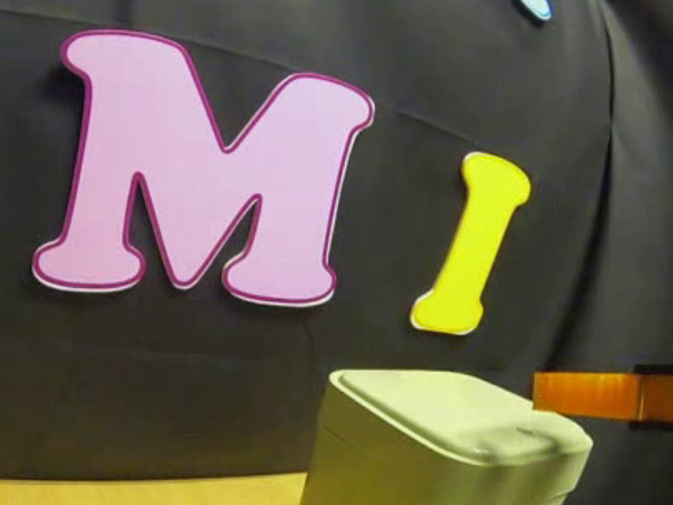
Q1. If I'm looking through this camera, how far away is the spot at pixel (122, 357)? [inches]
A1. ~21.5 in

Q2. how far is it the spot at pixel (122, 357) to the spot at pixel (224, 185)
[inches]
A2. ~9.7 in

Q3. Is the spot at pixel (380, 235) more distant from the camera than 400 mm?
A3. yes

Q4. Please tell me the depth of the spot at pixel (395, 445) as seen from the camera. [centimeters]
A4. ~37.5 cm

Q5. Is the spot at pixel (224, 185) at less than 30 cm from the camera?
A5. no

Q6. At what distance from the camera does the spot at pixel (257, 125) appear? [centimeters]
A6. ~57.9 cm

